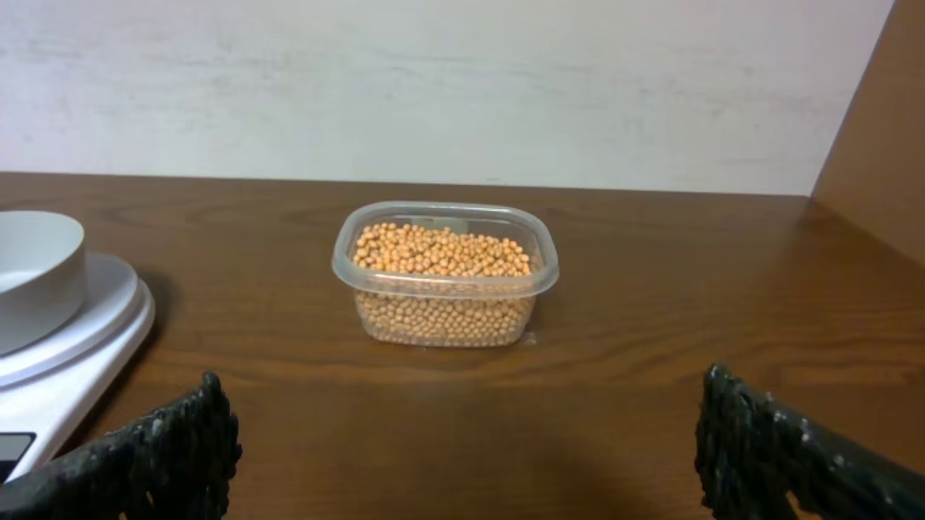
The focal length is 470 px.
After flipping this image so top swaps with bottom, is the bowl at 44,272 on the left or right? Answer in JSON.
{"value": "left"}

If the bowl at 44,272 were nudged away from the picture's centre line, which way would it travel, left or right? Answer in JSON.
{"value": "left"}

